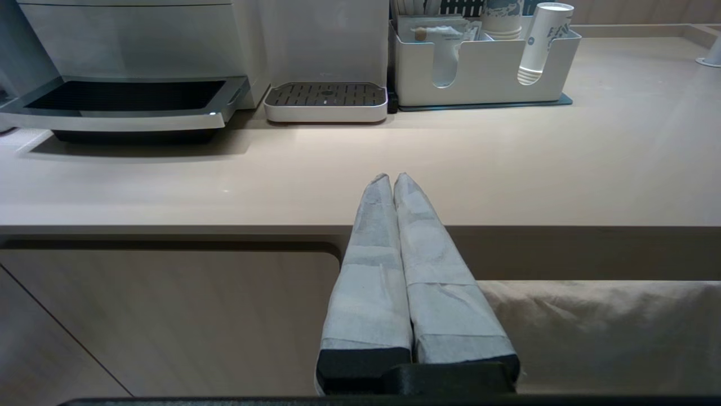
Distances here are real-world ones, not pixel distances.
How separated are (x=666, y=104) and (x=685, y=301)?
36.1cm

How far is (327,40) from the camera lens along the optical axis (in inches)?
22.53

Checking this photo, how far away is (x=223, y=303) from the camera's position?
1.558 ft

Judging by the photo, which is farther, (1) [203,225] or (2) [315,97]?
(2) [315,97]

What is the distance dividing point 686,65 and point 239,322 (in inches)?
38.84

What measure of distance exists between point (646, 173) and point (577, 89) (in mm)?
265

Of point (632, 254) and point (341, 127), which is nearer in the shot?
point (632, 254)

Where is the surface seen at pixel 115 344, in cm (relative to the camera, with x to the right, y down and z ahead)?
(-37.8, 21.0, 56.1)

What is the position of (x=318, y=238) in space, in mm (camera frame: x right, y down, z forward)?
(-47, 33, 406)

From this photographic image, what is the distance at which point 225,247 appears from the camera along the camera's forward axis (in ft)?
1.348

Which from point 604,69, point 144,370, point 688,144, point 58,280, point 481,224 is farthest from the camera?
point 604,69

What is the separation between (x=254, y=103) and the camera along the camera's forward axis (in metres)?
0.590

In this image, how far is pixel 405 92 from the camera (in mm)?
580

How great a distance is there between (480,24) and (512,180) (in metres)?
0.287

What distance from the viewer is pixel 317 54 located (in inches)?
23.11

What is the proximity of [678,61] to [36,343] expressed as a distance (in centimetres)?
130.1

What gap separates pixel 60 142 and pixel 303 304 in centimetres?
42.9

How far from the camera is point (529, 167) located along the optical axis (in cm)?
47.1

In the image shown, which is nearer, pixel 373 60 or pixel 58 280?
pixel 58 280

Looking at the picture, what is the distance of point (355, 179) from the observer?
45.3 centimetres

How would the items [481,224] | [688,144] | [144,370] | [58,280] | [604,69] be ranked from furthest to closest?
[604,69] > [144,370] > [688,144] > [58,280] > [481,224]

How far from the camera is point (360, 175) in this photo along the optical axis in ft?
1.509

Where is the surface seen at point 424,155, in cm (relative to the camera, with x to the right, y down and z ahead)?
(8.5, -7.1, 49.4)
